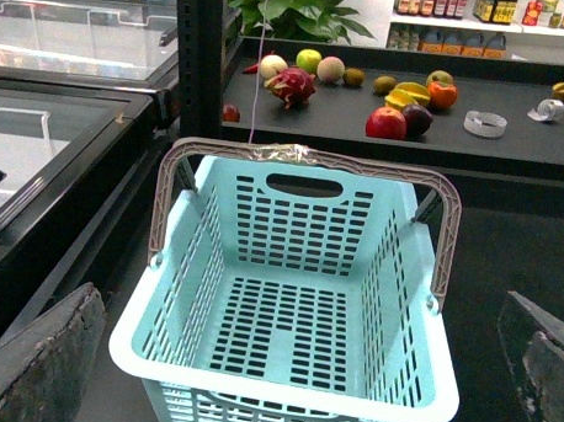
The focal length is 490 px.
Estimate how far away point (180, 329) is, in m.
0.564
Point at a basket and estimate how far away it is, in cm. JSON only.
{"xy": [278, 331], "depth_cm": 69.6}
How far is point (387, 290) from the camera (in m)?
0.614
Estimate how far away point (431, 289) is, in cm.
45.6
